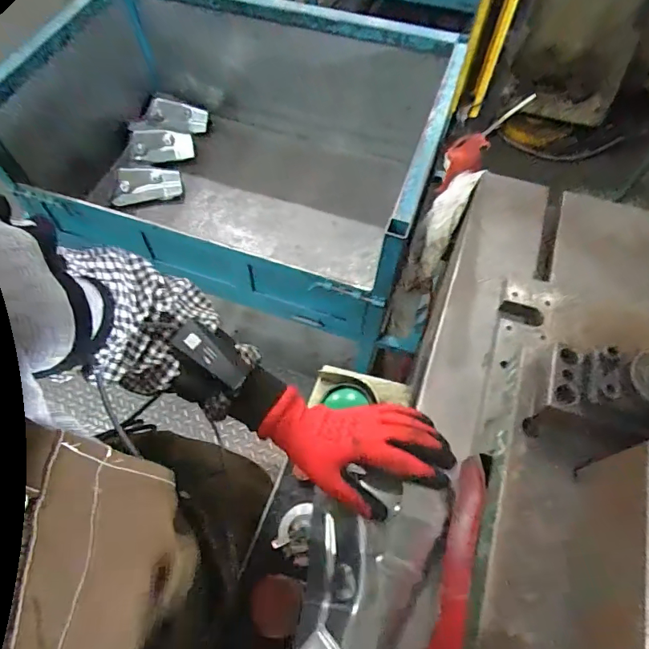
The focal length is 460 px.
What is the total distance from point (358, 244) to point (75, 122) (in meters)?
0.930

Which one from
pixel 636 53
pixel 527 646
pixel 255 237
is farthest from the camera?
pixel 636 53

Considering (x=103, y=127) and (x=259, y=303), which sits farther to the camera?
(x=103, y=127)

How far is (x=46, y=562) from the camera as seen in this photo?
0.663 ft

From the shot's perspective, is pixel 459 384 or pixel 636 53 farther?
pixel 636 53

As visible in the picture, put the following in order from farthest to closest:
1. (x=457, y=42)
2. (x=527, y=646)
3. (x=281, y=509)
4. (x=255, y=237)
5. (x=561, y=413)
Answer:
(x=255, y=237)
(x=457, y=42)
(x=281, y=509)
(x=561, y=413)
(x=527, y=646)

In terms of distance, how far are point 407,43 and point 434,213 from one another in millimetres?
565

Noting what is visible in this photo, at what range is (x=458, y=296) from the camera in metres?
0.699

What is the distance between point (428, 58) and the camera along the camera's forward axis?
115.6cm

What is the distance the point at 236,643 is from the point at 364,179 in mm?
1215

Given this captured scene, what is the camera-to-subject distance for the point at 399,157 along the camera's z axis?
1.437 m

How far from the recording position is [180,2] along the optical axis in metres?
1.148

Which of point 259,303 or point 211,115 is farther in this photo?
point 211,115

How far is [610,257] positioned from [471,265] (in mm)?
217

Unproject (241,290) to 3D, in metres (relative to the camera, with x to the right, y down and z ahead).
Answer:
(-0.209, -0.087, 1.140)

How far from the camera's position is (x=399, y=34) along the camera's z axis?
112.2cm

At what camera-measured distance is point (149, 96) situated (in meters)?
1.414

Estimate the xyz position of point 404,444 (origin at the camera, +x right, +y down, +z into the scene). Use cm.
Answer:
(7.3, 11.1, 42.2)

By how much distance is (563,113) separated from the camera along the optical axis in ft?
7.660

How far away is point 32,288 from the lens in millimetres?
225

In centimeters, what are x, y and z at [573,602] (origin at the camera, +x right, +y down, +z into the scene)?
(19.7, 22.0, 36.6)

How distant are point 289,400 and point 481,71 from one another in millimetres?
628

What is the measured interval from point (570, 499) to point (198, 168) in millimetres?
1324
